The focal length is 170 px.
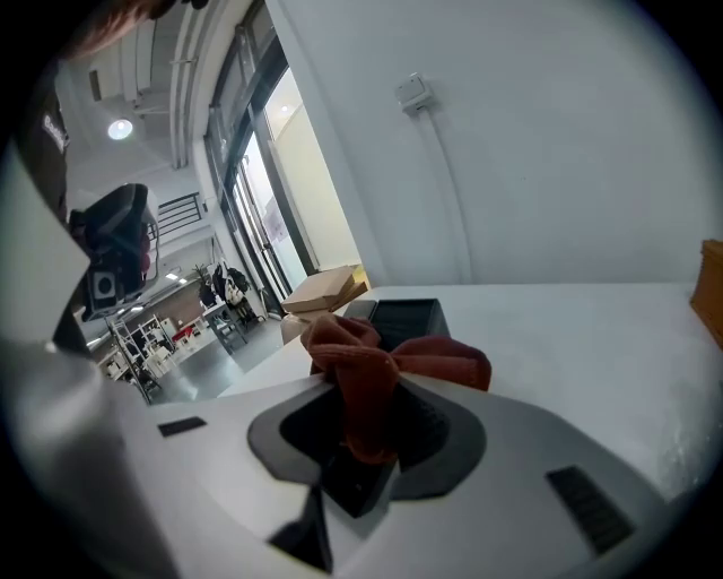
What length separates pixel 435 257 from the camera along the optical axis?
18.51 inches

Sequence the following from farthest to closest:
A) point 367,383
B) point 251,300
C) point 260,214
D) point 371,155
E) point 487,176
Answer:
point 251,300 → point 260,214 → point 371,155 → point 487,176 → point 367,383

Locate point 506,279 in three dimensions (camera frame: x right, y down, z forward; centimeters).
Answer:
(36.7, -1.5, 36.5)

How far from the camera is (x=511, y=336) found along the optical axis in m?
0.19

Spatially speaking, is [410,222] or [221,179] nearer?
[410,222]

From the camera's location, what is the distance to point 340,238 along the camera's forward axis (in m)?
1.15

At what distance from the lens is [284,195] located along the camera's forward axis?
1261mm

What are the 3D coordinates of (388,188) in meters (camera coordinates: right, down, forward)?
(0.068, -0.287, 0.459)

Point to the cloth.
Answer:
(441,363)

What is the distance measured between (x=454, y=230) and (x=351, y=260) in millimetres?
838

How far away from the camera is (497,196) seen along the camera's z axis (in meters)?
0.30

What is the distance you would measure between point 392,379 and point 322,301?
0.48 metres

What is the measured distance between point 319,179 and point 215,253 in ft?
12.00

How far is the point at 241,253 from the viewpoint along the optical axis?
2845 mm

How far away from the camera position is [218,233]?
8.513 feet

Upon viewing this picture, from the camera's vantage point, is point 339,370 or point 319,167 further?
point 319,167

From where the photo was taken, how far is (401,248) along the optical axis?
1.713 ft

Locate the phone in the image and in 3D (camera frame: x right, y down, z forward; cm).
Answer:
(406, 317), at (3.9, 3.0, 15.8)

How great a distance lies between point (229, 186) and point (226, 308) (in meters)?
1.87
